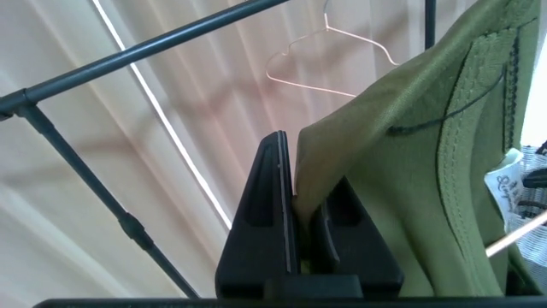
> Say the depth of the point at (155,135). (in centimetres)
I'd estimate 72.8 centimetres.
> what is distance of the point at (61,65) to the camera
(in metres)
About 0.602 metres.
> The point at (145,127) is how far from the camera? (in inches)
28.0 inches, roughly.
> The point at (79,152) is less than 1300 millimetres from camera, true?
yes
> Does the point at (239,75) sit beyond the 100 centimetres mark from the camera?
no
